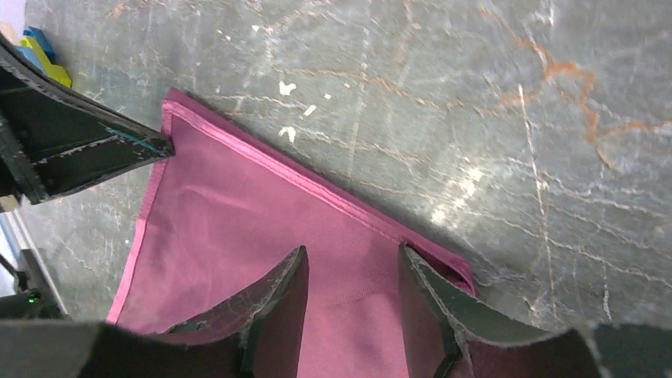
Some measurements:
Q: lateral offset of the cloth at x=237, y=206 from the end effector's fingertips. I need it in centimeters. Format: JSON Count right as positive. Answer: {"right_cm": -7.0}
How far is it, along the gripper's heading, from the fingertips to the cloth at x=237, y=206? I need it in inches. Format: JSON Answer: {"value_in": 2.6}
